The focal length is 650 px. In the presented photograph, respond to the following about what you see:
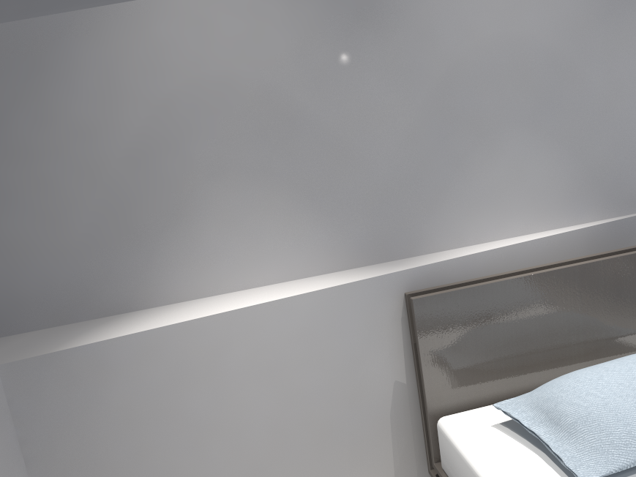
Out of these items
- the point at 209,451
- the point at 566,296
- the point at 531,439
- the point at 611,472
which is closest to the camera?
the point at 611,472

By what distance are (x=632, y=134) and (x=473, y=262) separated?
0.79 metres

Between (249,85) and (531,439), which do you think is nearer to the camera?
(531,439)

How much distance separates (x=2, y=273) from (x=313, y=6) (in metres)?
1.28

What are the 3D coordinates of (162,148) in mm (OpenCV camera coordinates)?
(-489, -283, 2063)

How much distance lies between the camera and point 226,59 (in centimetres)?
205

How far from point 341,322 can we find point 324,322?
0.06 meters

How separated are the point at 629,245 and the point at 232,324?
1502 millimetres

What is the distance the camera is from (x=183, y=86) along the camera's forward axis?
80.3 inches

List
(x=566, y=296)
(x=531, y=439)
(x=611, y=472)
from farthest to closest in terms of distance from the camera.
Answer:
(x=566, y=296), (x=531, y=439), (x=611, y=472)

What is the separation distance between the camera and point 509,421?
2004 mm

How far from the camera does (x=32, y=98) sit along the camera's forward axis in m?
1.97

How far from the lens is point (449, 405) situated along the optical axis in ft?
7.03

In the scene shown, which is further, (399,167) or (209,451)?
(399,167)

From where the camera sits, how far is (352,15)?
6.88ft

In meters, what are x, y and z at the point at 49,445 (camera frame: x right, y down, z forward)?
(-0.78, 0.60, 1.89)

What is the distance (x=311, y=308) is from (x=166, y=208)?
1.85 feet

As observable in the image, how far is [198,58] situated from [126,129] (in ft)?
1.02

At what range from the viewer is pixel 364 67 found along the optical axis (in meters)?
2.13

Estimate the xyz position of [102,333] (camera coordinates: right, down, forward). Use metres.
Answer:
(-0.64, 0.29, 1.95)

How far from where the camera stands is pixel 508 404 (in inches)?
77.1

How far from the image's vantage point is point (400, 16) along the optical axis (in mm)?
2124

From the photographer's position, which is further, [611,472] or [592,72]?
[592,72]
